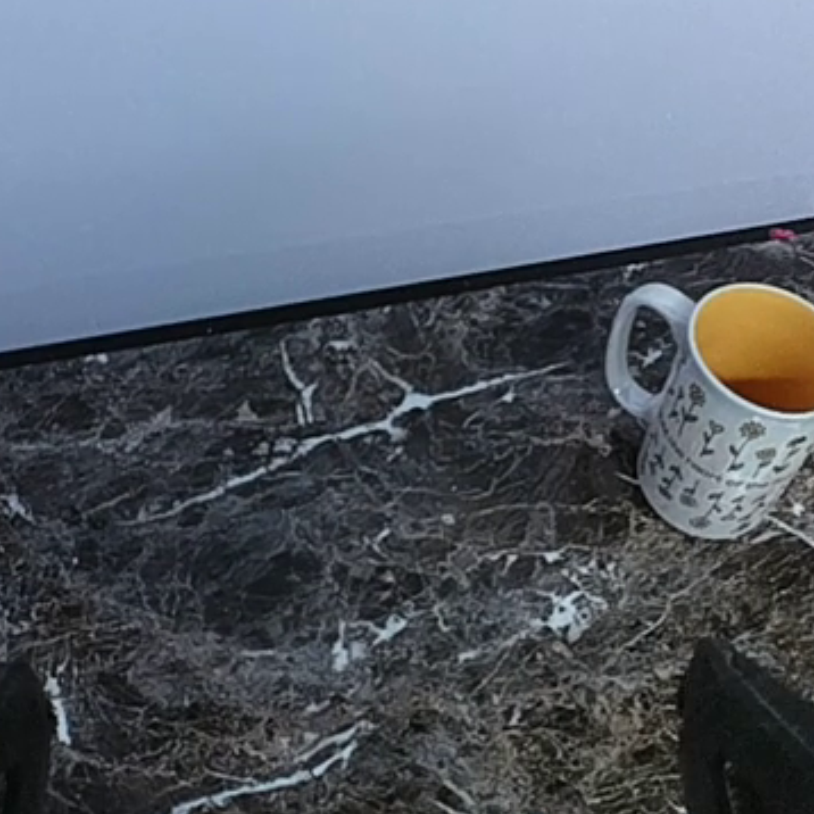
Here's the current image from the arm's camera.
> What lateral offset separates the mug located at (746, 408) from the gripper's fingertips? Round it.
17 centimetres to the right
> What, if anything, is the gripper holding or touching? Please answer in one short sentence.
The gripper is not holding or touching any object.
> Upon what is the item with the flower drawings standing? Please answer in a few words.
On the dark marbled surface
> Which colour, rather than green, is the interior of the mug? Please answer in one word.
Yellow
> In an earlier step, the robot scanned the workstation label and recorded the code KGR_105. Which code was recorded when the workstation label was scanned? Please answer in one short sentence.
The recorded code was KGR_105.
